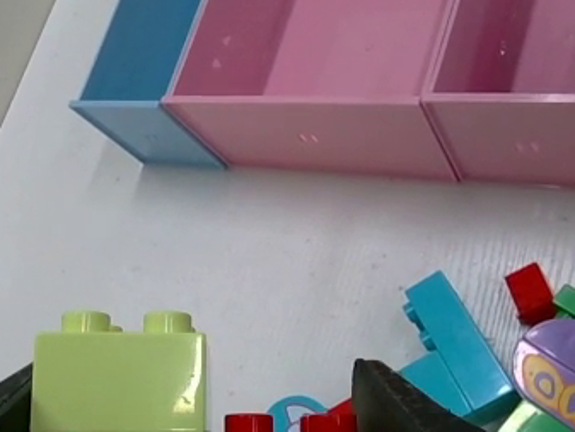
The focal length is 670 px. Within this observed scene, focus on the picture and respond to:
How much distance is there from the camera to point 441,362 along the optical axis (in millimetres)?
290

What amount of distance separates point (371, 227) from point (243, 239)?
0.264ft

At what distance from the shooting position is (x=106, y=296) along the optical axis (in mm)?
435

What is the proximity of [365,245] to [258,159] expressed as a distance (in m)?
0.089

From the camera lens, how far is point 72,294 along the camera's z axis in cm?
44.9

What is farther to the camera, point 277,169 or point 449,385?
point 277,169

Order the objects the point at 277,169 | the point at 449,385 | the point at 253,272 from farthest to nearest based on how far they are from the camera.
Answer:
the point at 277,169, the point at 253,272, the point at 449,385

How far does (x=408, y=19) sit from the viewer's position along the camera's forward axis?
1.372 ft

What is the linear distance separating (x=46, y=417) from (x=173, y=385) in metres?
0.024

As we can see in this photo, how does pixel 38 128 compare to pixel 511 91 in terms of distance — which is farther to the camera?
pixel 38 128

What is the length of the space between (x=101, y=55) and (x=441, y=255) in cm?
24.3

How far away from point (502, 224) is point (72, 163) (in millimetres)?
322

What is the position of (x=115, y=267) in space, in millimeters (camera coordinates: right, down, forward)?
(-116, 34, 443)

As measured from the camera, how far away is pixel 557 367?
269 millimetres

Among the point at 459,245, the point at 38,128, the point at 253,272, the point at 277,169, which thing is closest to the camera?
the point at 459,245

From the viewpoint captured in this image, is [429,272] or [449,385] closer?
[449,385]

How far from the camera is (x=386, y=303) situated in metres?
0.348

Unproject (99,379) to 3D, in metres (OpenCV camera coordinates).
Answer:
(-0.034, 0.029, 0.116)

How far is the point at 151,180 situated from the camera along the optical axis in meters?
0.462

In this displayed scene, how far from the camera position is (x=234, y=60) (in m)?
0.424

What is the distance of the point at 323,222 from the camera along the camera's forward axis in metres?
0.386

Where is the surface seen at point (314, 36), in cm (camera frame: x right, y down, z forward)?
(1.6, -11.3, 44.5)
